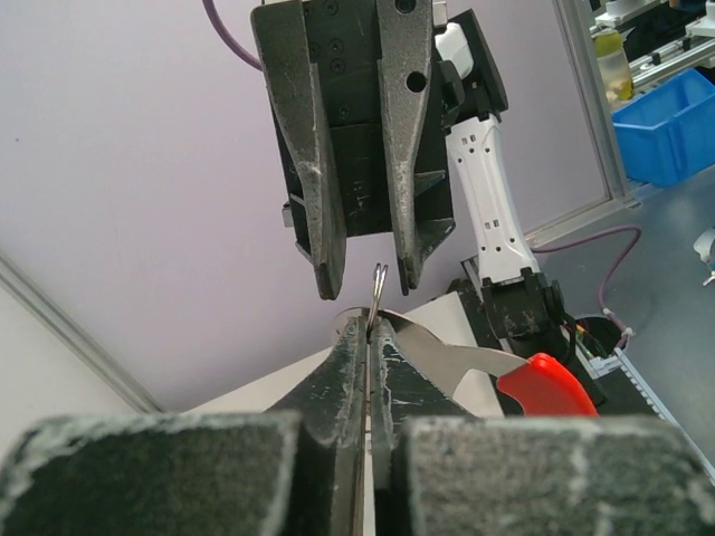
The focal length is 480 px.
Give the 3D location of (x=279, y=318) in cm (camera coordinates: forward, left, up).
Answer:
(95.1, 15.2, -10.0)

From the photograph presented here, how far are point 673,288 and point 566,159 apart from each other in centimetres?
29.6

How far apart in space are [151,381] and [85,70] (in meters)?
0.603

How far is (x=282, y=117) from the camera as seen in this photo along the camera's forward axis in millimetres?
180

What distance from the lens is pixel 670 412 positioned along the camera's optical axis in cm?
48.7

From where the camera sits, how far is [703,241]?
646 millimetres

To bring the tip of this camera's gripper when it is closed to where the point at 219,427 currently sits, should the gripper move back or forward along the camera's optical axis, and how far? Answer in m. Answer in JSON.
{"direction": "back", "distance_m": 0.115}

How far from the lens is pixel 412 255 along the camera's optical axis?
0.483 ft

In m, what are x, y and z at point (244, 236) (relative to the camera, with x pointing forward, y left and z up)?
(0.870, 0.203, 0.057)

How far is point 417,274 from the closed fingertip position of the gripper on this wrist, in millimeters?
22

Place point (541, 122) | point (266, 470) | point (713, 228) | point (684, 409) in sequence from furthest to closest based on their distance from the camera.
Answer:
point (541, 122) > point (713, 228) > point (684, 409) > point (266, 470)

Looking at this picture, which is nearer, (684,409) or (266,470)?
(266,470)

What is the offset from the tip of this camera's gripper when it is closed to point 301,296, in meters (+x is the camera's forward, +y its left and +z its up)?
(0.780, 0.112, -0.036)

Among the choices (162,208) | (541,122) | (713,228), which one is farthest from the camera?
(162,208)

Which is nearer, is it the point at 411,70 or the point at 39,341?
the point at 411,70

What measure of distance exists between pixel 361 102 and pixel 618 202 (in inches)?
30.06

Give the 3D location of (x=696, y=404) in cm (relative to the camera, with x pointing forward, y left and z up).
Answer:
(47.9, -35.1, -14.2)

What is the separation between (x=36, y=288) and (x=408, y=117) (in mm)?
955

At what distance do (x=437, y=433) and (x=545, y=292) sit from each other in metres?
0.543

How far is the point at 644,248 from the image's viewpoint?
0.696m

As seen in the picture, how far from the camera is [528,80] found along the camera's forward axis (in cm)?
74.7

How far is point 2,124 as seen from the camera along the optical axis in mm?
765

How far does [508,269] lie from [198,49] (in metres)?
0.558

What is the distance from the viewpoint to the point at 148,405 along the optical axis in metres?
1.023

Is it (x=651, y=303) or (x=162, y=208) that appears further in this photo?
(x=162, y=208)

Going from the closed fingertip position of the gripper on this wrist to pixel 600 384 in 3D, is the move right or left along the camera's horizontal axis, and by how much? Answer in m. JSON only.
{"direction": "right", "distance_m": 0.282}

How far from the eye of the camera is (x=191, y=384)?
102.0cm
